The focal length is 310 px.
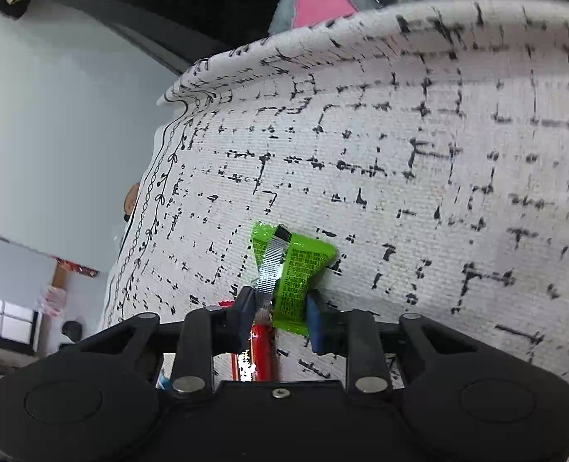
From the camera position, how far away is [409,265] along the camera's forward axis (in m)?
0.138

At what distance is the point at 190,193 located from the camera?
0.871 feet

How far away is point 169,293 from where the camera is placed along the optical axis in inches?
9.61

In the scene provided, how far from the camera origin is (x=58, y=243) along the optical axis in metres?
0.995

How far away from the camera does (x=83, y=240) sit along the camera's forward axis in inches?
42.30

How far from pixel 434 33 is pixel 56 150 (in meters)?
1.235

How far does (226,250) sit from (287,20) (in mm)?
173

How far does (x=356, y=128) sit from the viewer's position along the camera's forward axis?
0.173 metres

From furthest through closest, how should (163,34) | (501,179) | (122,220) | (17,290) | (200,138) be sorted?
(17,290)
(122,220)
(200,138)
(163,34)
(501,179)

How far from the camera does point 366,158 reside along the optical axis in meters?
0.166

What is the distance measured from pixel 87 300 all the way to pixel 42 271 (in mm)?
772

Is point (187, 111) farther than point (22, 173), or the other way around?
point (22, 173)

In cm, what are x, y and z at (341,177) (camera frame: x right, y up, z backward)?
(3.3, 3.1, -17.5)

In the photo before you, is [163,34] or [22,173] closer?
[163,34]

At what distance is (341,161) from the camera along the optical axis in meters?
0.177

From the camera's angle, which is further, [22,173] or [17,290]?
[17,290]

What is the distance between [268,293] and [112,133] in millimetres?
1214

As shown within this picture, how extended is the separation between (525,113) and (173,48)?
0.875 feet

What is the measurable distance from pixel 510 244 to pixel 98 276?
1757mm

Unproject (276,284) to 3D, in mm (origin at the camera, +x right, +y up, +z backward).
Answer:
(-3, -24, -137)

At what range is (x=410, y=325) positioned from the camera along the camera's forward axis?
0.084m

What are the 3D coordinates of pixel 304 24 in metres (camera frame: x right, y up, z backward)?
(0.015, 0.142, -0.181)

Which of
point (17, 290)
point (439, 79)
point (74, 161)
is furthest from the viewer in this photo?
point (17, 290)
